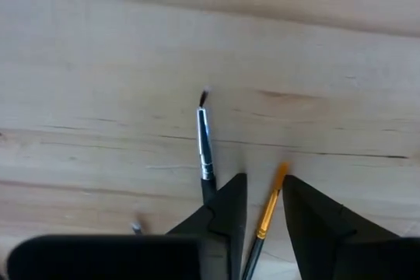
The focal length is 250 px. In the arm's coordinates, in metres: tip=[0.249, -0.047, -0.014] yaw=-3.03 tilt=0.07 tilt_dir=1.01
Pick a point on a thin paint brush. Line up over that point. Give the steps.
Thin paint brush: at (267, 210)
Spot straight below the gripper: (266, 182)
Offset right in the image ≈ 0.001 m
Offset up in the image ≈ -0.015 m
Image right, in the arm's axes = (cos(yaw), sin(yaw)) = (cos(-3.03), sin(-3.03)) = (-0.994, -0.111)
Image up, in the arm's axes = (-sin(yaw), cos(yaw)) = (0.111, -0.994)
Move = offset right * image right + offset up * image up = 0.001 * (-0.994, -0.111) + (-0.015) * (0.111, -0.994) = (-0.003, 0.015) m
New position = tip + move = (0.249, -0.047) + (-0.003, 0.015) = (0.246, -0.032) m
Length of the move = sqrt((-0.003)^2 + 0.015^2) = 0.015 m
Lined up before moving (within 0.02 m)? 0.015 < 0.02, so yes
